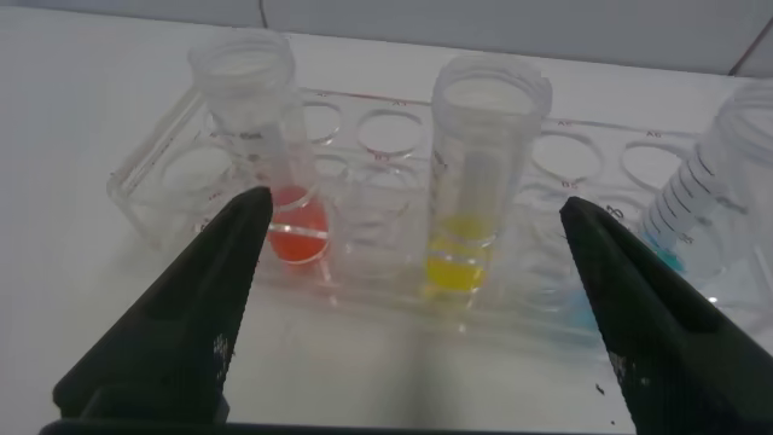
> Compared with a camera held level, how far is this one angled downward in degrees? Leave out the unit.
52
